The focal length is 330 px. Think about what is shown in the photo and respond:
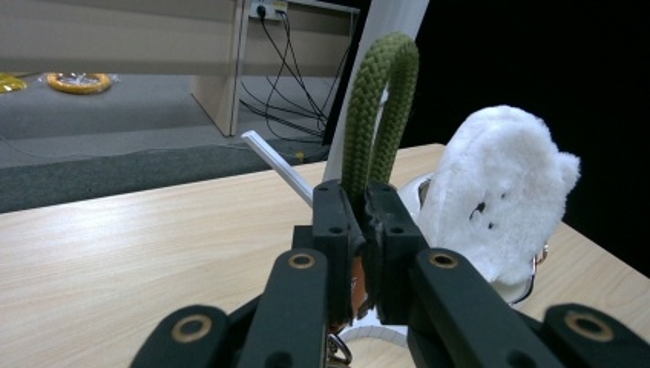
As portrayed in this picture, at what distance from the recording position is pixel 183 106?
1913 mm

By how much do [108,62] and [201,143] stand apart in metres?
0.517

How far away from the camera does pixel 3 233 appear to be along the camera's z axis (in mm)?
273

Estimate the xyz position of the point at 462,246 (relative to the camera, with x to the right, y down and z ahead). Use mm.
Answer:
(106, 48, 256)

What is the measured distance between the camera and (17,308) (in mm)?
229

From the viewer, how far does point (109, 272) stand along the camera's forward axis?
0.879 ft

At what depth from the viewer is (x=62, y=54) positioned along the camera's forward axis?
1.185m

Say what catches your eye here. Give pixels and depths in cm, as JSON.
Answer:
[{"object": "thin white peg", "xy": [276, 164], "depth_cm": 17.2}]

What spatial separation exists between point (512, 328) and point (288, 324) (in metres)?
0.036

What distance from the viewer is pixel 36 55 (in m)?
1.150

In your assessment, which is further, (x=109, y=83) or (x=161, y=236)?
(x=109, y=83)

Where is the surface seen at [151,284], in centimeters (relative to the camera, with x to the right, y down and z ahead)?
(-14.1, 8.1, 26.8)

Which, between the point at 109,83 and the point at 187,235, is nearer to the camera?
the point at 187,235

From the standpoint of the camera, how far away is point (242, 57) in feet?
5.058

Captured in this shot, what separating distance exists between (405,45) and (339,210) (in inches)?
1.94

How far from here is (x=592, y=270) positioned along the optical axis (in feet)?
1.421

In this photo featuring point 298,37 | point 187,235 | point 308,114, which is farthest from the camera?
point 308,114

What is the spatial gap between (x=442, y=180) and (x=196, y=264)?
218 millimetres
